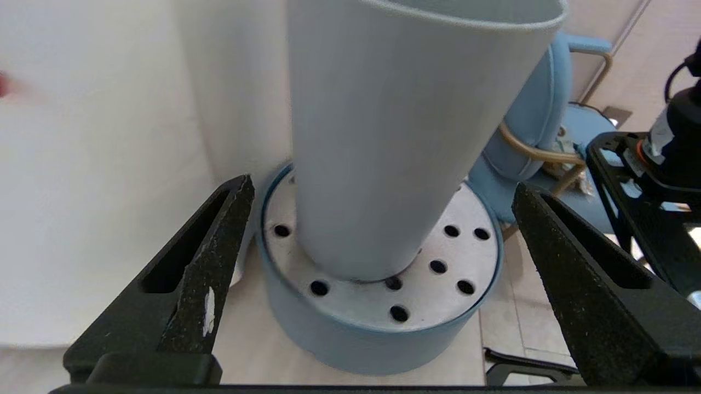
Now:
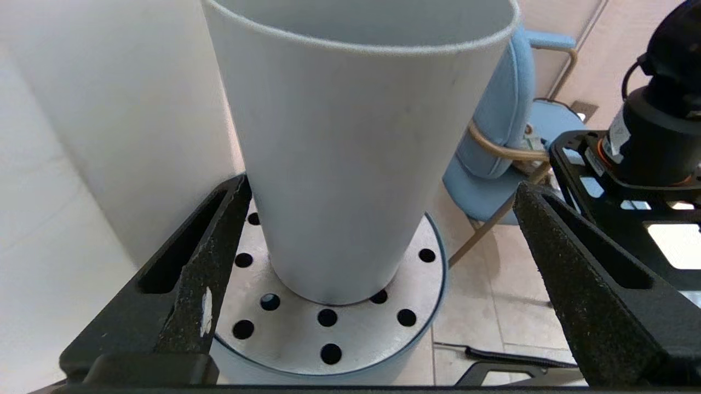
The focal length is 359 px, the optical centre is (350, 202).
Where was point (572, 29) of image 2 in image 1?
[608, 34]
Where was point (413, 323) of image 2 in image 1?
[470, 292]
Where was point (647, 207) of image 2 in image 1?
[688, 208]
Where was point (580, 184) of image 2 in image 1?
[617, 185]
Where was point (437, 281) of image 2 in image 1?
[492, 256]
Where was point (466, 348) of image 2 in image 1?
[486, 350]
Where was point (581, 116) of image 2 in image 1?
[614, 121]
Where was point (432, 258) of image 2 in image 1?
[486, 237]
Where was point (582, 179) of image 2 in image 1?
[620, 180]
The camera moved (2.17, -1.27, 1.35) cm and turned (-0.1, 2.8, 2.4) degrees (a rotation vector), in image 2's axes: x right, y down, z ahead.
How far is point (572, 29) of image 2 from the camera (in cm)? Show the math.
In image 1: (608, 34)
Lens distortion: small
Without the rotation = (608, 34) rotated by (0.1, -2.8, -2.4) degrees = (576, 29)
Disparity in x = 576 - 572 = 4 px, too small to triangulate
Estimated depth: about 108.3 cm
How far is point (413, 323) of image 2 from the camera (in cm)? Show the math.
In image 1: (470, 292)
Lens distortion: small
Without the rotation = (470, 292) rotated by (0.1, -2.8, -2.4) degrees = (454, 285)
Disparity in x = 454 - 413 = 41 px
Pixels from centre = 454 - 350 = 104 px
Depth = (focal length * move right - pixels from centre * move ahead) / disparity = (359 * 2.17 - 104 * 1.35) / 41 = (779.03 - 140.4) / 41 = 638.63 / 41 = 15.6 cm
